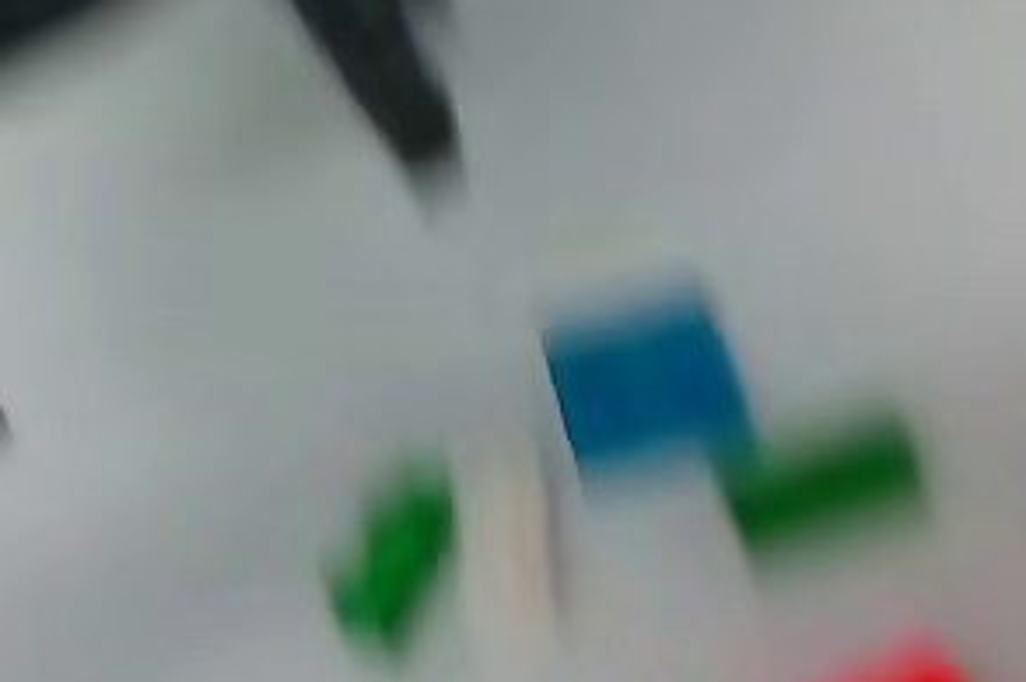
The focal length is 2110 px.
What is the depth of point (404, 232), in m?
0.425
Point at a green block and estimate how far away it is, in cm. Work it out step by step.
Pixel: (793, 491)
Edges: (730, 507), (919, 458)
Apparent size = √((919 − 730)² + (507 − 458)²) = 195 px
Actual size ≈ 3.2 cm
Depth = focal length × actual size / apparent size = 2110 × 3.2 / 195 = 34.6 cm
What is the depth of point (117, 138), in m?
0.469
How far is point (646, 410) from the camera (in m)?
0.372
